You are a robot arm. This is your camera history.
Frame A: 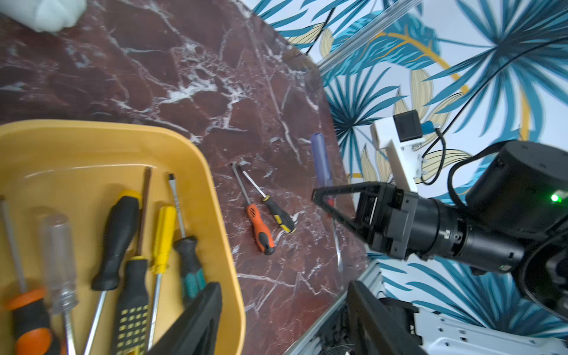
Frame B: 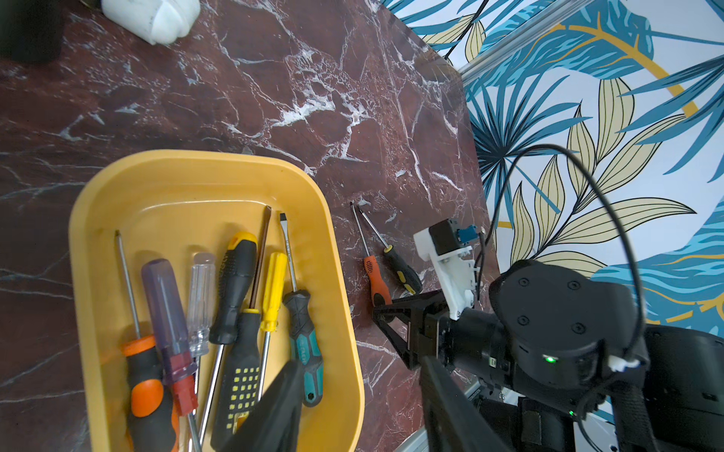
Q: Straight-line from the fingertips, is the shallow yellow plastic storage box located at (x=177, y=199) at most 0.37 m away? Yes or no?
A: Yes.
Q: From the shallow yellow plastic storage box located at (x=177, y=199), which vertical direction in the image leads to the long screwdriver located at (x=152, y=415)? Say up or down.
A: Down.
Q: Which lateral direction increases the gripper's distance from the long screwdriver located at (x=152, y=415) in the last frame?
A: Right.
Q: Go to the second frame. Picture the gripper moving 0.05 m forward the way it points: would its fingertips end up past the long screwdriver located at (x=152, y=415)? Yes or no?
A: Yes.
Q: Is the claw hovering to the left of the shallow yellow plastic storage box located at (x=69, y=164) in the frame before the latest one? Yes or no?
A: No.
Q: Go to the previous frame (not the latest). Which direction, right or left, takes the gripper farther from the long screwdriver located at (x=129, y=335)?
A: Right.
